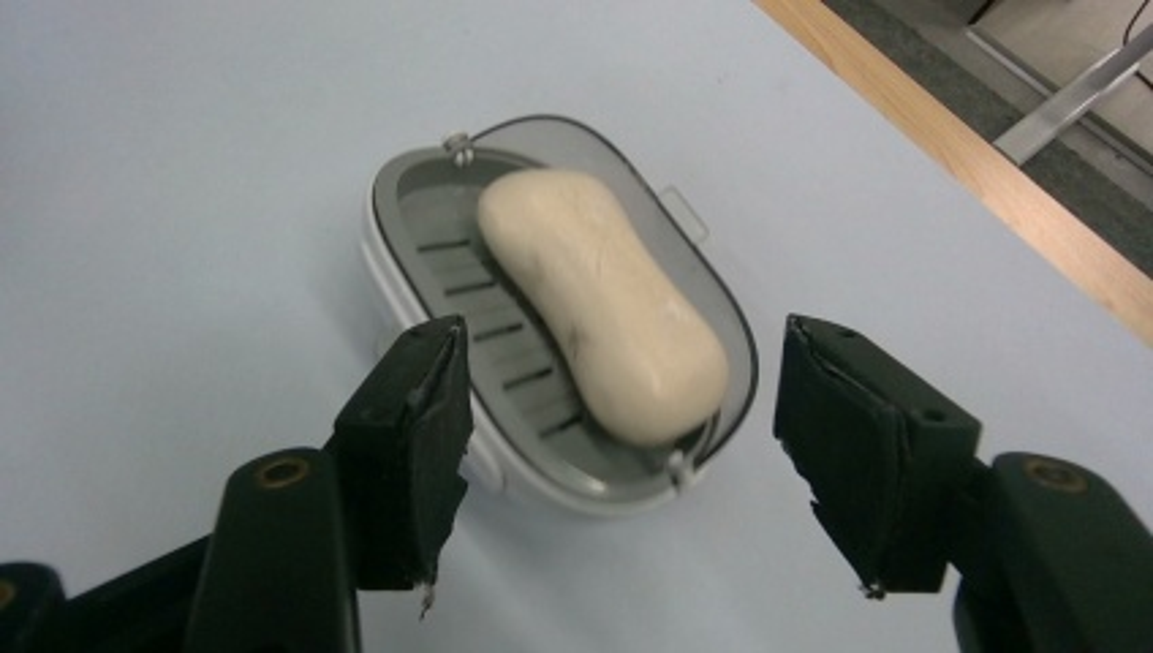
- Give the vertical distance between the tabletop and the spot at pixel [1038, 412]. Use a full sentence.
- Relative to the tabletop, the height of the spot at pixel [1038, 412] is 0 mm.
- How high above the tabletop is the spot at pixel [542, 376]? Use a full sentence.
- Relative to the tabletop, the height of the spot at pixel [542, 376] is 47 mm.
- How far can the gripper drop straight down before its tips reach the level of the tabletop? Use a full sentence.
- The tool tip's height over the tabletop is 98 mm.
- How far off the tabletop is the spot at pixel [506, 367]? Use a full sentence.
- The spot at pixel [506, 367] is 49 mm above the tabletop.
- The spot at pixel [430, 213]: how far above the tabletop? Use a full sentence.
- Measured up from the tabletop, the spot at pixel [430, 213] is at 44 mm.
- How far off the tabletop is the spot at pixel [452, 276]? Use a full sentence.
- Relative to the tabletop, the height of the spot at pixel [452, 276] is 45 mm.
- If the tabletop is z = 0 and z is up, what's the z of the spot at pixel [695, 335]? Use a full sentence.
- Relative to the tabletop, the height of the spot at pixel [695, 335] is 56 mm.
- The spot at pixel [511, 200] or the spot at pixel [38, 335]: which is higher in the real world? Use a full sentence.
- Of the spot at pixel [511, 200] and the spot at pixel [38, 335], the spot at pixel [511, 200] is higher.
